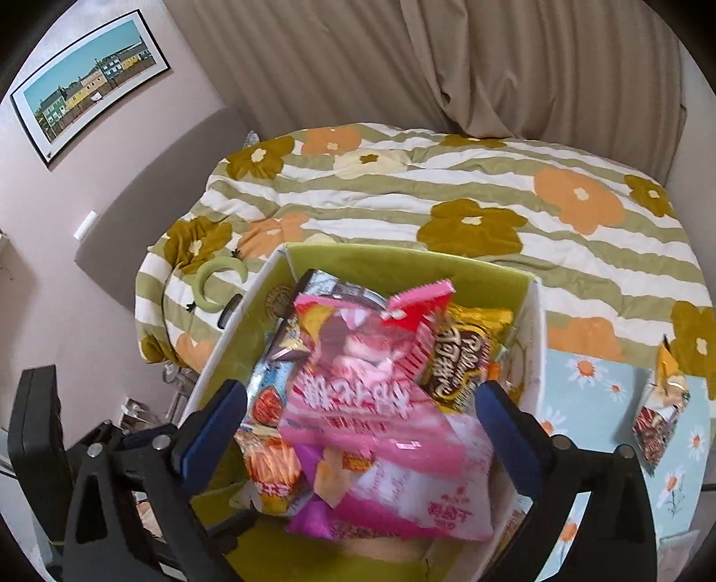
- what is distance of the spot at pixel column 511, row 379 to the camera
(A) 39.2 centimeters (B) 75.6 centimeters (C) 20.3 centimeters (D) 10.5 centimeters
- C
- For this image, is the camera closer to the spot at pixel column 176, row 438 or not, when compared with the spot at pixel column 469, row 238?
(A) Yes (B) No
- A
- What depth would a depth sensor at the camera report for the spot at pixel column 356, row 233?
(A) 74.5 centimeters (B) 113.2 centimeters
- A
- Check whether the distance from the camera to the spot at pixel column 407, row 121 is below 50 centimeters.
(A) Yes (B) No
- B
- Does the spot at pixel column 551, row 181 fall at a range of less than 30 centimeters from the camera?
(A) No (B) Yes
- A
